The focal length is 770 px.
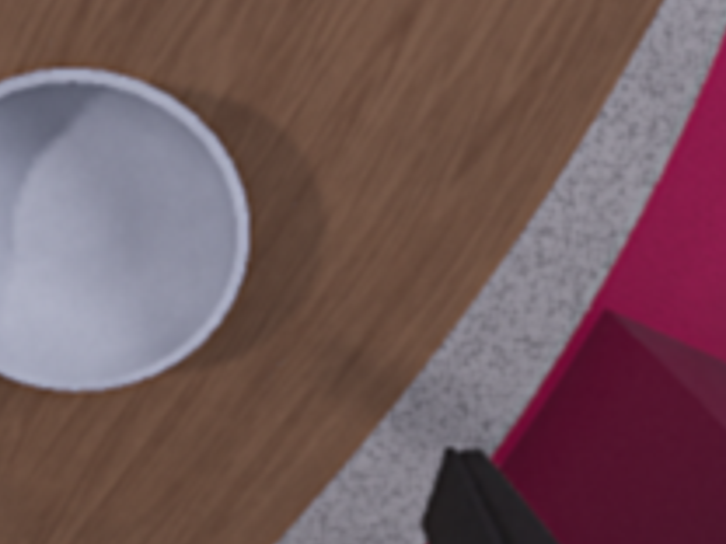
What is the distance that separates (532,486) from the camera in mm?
1415

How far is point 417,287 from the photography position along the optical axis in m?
0.273

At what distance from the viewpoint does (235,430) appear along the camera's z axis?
27.9cm

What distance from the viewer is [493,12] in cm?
23.8

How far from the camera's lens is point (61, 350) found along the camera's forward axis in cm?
22.2

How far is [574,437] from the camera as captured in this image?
1.368m

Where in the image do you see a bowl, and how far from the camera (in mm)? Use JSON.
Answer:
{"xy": [75, 228], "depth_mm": 223}
